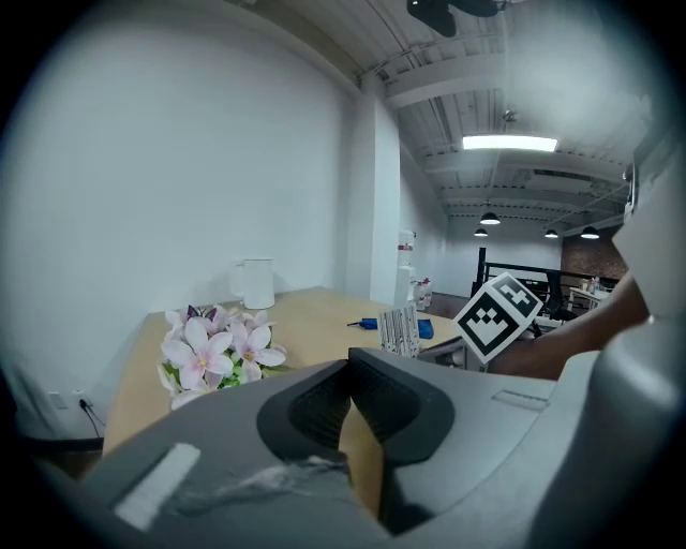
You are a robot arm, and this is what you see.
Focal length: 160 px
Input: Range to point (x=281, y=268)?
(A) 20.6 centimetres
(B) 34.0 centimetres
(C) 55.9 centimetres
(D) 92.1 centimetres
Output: (D) 92.1 centimetres
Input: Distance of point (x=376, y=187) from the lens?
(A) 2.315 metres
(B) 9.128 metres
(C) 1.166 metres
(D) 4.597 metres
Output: (C) 1.166 metres
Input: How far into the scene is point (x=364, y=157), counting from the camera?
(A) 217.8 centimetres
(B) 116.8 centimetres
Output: (B) 116.8 centimetres
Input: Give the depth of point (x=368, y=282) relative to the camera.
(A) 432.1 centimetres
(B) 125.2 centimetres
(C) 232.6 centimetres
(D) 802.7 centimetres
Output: (B) 125.2 centimetres
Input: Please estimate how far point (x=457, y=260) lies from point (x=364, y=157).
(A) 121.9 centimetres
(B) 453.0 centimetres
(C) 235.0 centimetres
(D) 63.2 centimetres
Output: (B) 453.0 centimetres
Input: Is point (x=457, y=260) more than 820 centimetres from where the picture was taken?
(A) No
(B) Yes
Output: (A) No
